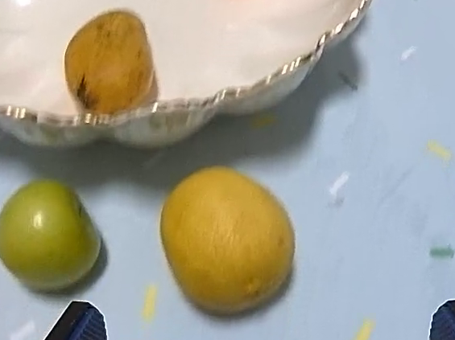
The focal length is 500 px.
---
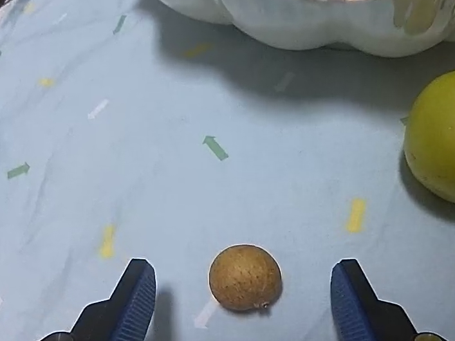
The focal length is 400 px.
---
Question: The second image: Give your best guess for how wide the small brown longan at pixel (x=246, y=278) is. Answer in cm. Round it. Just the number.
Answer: 2

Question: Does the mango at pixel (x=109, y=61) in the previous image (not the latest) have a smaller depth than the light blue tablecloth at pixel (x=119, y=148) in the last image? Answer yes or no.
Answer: no

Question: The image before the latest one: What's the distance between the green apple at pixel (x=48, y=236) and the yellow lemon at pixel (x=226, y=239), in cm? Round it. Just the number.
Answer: 8

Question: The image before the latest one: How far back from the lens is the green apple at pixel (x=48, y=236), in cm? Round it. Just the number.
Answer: 19

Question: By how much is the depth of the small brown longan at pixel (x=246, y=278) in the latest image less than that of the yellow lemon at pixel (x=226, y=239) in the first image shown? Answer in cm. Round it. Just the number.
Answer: 6

